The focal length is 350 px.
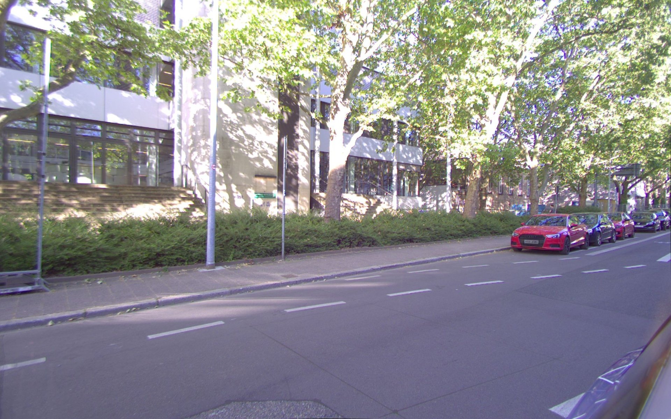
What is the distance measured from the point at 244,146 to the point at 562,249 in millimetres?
14132

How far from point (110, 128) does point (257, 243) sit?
18538mm

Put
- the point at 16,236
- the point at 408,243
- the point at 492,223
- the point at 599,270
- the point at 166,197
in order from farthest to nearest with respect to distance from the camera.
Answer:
the point at 492,223
the point at 166,197
the point at 408,243
the point at 599,270
the point at 16,236

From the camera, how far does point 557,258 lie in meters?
10.6

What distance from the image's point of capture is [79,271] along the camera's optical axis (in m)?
6.68

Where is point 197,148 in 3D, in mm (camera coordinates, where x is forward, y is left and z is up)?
(16530, 6333, 2618)

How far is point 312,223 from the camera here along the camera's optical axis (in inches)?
456

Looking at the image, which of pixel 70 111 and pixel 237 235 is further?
pixel 70 111

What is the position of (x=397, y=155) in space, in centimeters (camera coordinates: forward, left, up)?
(3229, -622, 444)

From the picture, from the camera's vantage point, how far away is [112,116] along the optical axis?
17.8 m

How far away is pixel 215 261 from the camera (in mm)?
8121

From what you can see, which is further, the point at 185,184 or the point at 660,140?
the point at 660,140

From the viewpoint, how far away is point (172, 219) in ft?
30.4

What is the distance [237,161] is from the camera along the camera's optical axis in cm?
1712

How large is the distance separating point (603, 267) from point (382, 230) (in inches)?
252

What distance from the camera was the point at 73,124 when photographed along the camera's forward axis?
2073cm

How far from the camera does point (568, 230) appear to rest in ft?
39.7

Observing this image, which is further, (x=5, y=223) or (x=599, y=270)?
(x=599, y=270)

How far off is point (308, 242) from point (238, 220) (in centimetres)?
211

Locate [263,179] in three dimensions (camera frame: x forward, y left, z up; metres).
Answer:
(18.04, 3.49, 1.27)

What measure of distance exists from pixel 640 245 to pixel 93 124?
28.9 m

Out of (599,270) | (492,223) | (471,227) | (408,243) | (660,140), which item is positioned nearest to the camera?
(599,270)

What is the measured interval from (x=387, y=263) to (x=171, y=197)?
10254 millimetres
